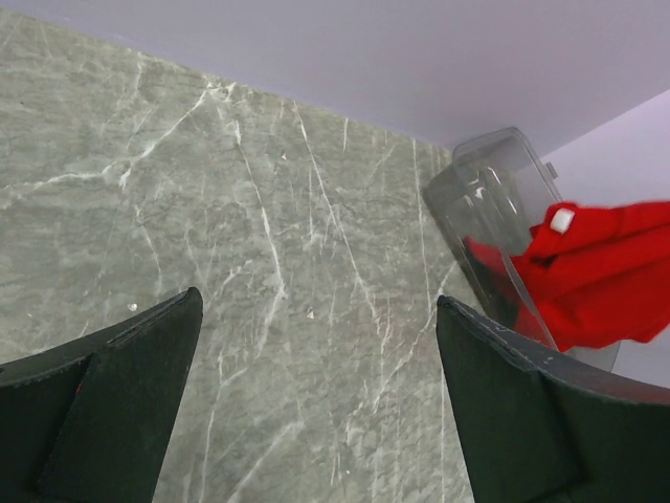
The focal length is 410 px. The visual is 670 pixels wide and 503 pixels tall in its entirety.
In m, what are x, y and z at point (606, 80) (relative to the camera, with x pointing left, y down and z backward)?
(-0.448, -0.285, -0.664)

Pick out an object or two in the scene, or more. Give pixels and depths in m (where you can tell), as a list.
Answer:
- bin (487, 194)
- t-shirt (601, 283): 0.534 m

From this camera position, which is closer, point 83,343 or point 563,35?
point 83,343

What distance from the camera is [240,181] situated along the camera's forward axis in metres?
0.45

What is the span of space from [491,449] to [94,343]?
0.10m

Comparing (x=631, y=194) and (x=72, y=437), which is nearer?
(x=72, y=437)

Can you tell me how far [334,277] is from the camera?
18.88 inches

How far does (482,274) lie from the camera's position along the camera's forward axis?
0.64 meters

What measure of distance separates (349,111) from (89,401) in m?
0.58

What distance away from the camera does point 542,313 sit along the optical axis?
22.83 inches

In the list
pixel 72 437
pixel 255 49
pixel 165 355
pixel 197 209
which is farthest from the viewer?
pixel 255 49

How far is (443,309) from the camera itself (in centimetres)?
14.4

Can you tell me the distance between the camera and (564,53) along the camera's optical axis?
1.908 feet

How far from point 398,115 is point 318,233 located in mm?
269

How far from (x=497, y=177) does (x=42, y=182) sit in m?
0.74

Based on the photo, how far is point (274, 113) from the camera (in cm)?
51.4

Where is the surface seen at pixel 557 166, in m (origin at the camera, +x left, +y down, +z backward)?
(-0.473, -0.186, -0.859)

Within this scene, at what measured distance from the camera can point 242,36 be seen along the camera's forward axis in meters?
0.44
